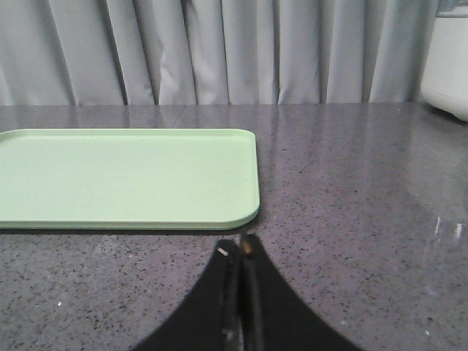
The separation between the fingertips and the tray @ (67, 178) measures 34 cm.
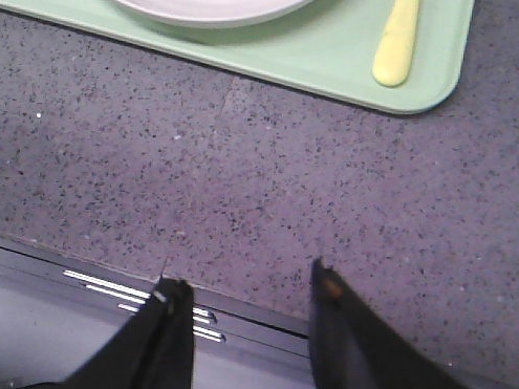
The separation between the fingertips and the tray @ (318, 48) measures 25 cm.
